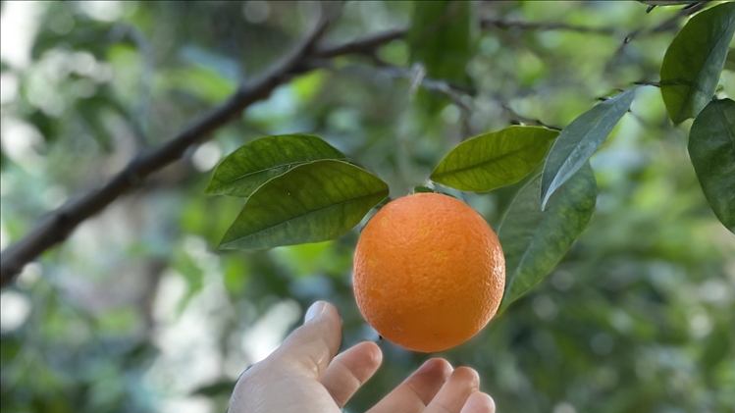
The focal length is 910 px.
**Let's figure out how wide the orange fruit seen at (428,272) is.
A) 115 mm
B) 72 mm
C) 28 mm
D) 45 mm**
B

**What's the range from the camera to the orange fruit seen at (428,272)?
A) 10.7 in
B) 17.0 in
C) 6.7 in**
B

